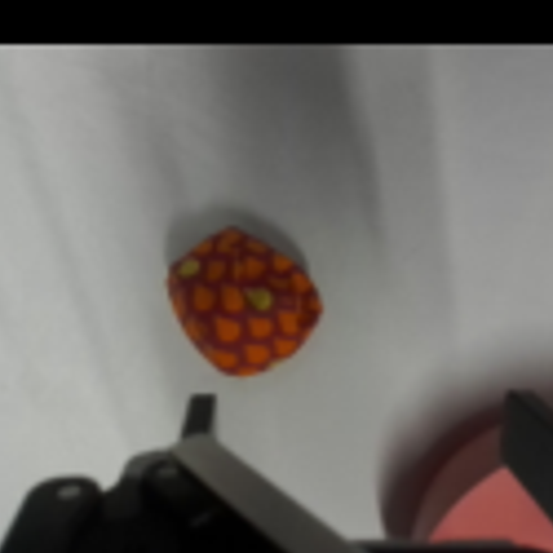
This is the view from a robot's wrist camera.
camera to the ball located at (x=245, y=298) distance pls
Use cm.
23 centimetres

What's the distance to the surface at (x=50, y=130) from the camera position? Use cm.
26 centimetres

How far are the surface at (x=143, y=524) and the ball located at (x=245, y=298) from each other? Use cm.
14 centimetres

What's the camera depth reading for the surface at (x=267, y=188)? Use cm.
27 centimetres

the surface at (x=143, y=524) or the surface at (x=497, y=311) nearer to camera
the surface at (x=143, y=524)

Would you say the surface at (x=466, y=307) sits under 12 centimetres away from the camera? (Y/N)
N

